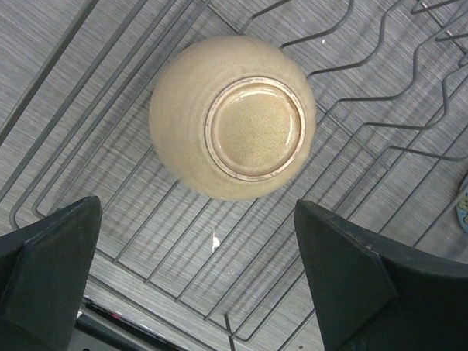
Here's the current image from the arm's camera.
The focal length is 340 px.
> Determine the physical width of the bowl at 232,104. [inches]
4 in
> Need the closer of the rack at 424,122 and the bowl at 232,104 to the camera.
the bowl
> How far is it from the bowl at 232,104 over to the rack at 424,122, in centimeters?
22 cm
